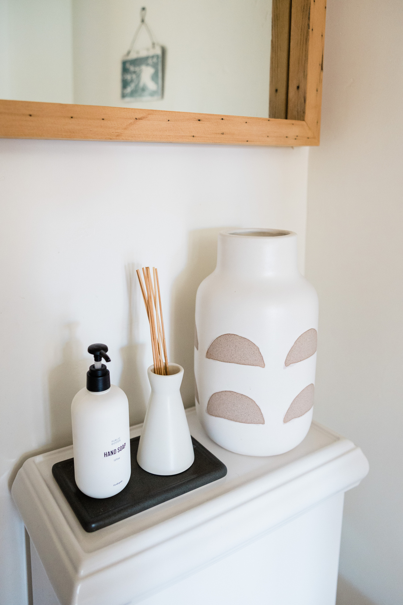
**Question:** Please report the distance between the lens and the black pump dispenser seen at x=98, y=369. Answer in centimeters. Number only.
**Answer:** 67.9

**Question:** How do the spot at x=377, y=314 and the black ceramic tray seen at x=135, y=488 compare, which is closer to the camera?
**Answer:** black ceramic tray seen at x=135, y=488

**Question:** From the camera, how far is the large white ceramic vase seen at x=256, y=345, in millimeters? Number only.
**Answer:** 735

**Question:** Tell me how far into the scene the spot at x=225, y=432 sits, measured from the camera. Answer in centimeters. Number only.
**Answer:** 77.9

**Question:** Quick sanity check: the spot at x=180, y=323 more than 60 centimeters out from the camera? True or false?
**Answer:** True.

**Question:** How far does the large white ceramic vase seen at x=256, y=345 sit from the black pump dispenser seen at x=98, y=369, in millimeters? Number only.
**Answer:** 182

